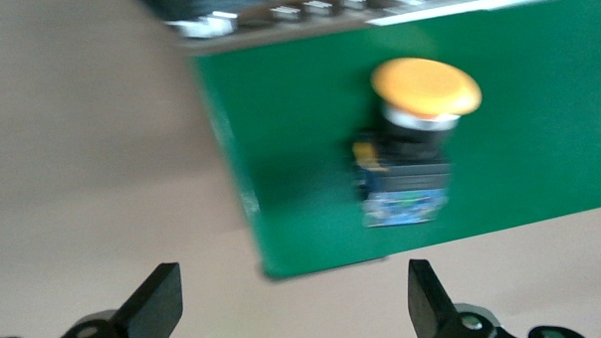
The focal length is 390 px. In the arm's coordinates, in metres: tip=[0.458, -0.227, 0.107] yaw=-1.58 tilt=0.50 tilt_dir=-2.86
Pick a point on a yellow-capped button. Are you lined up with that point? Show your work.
Yellow-capped button: at (410, 143)
Going straight down, the gripper lands at: (287, 194)
Gap right in the image ≈ 0.060 m
Gap up in the image ≈ 0.035 m
Image right, in the arm's axes = (cos(yaw), sin(yaw)) = (cos(-1.58), sin(-1.58)) = (-0.009, -1.000)
Image up, in the arm's axes = (-sin(yaw), cos(yaw)) = (1.000, -0.009)
Move = gap right * image right + gap up * image up = 0.060 * (-0.009, -1.000) + 0.035 * (1.000, -0.009) = (0.034, -0.060) m
Target = tip + move = (0.458, -0.227) + (0.034, -0.060) = (0.492, -0.287) m
Distance to move = sqrt(0.034^2 + (-0.060)^2) = 0.069 m
Lined up (within 0.02 m)? 0.069 >= 0.02, so no
